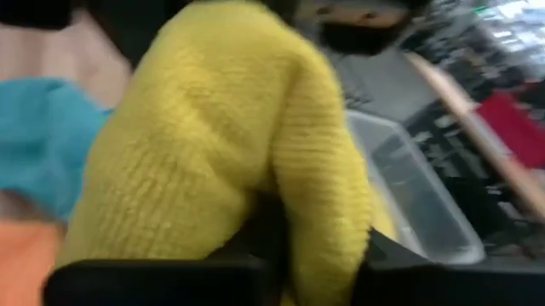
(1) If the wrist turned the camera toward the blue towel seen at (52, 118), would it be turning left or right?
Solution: left
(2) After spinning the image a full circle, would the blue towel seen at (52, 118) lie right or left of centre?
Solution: left
